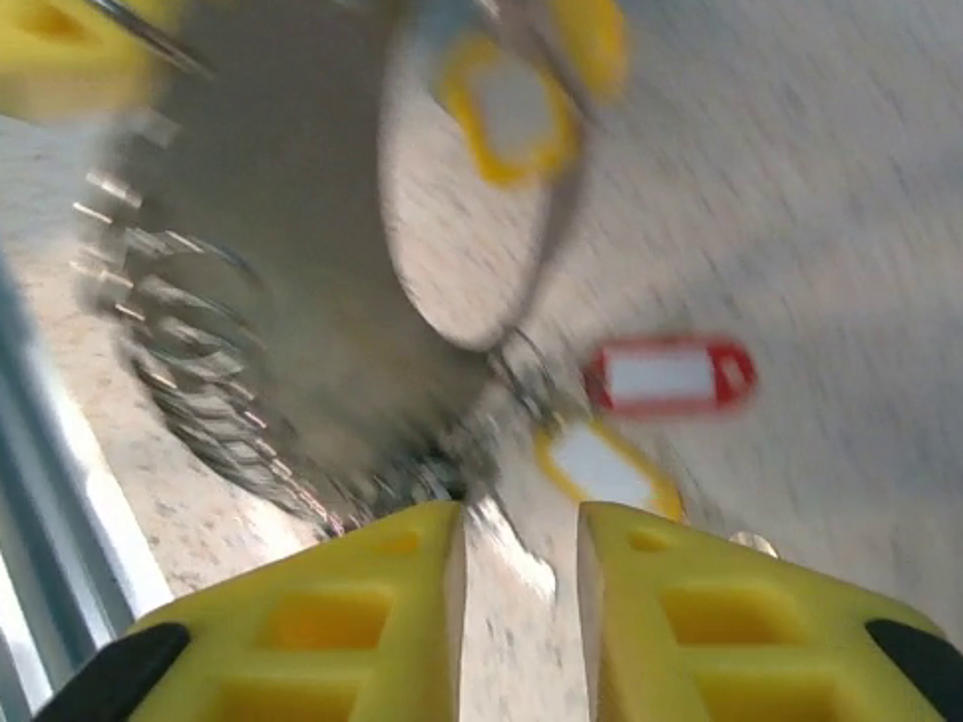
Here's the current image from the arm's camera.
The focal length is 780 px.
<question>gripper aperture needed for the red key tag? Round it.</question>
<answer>0.02 meters</answer>
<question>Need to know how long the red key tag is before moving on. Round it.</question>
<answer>0.05 meters</answer>
